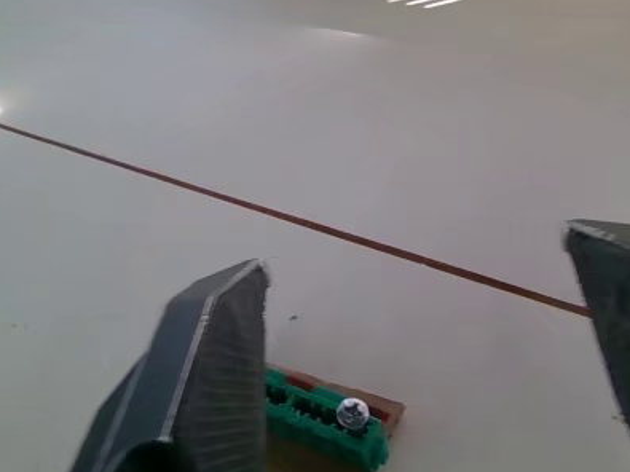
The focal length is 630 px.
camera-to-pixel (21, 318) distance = 192 millimetres
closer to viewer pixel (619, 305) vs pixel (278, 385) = pixel (619, 305)
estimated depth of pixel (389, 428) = 149 millimetres
